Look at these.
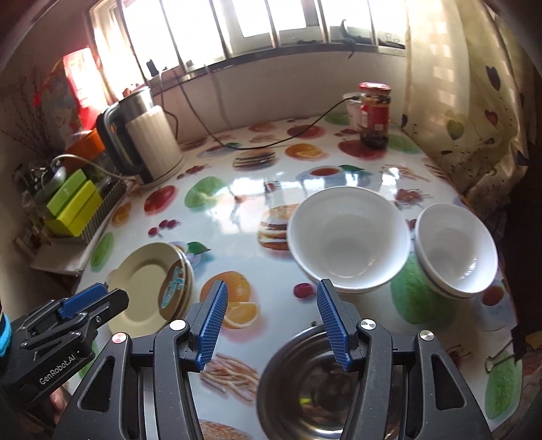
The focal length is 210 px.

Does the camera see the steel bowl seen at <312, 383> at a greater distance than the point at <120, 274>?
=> nope
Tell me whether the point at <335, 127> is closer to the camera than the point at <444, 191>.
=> nope
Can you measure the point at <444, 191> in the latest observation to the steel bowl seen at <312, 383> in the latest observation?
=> approximately 34.9 cm
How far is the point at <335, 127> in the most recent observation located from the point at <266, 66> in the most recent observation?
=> approximately 25.7 cm
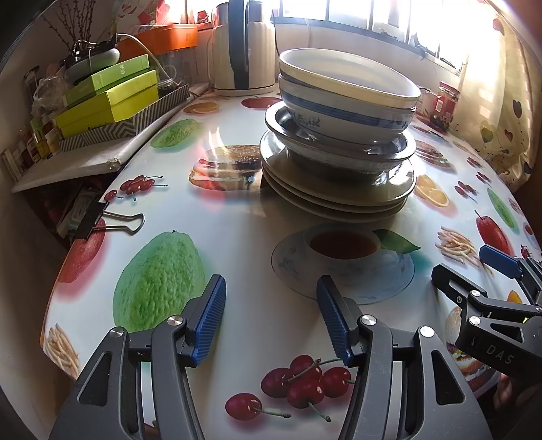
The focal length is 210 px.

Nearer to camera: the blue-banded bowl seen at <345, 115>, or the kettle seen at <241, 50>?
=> the blue-banded bowl
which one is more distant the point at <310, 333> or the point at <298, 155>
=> the point at <298, 155>
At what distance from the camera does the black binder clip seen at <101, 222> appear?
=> approximately 16.1 cm
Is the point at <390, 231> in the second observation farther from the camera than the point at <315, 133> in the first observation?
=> nope
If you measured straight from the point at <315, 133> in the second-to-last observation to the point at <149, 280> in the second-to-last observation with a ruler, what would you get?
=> approximately 46.3 cm
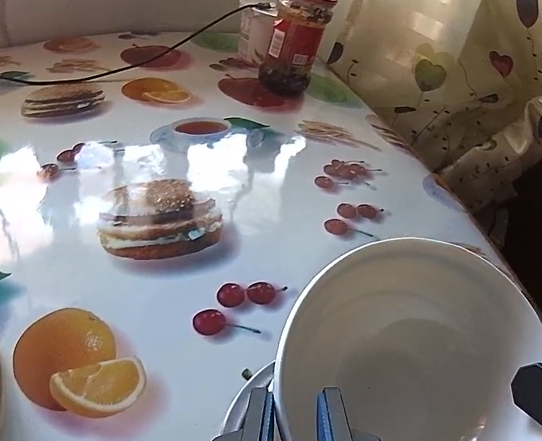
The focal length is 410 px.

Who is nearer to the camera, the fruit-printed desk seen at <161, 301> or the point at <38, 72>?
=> the fruit-printed desk seen at <161, 301>
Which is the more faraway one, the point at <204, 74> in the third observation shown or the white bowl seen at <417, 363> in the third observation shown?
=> the point at <204, 74> in the third observation shown
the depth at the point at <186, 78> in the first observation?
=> approximately 46.0 cm
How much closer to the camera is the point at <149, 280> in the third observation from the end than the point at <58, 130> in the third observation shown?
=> 11.0 cm
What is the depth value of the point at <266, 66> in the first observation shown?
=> approximately 44.2 cm
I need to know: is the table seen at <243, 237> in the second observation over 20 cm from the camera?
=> nope
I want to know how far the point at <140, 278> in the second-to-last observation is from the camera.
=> approximately 12.7 cm
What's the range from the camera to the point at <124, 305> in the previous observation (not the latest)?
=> approximately 11.3 cm
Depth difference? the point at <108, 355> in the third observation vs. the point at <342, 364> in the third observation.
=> approximately 6.9 cm
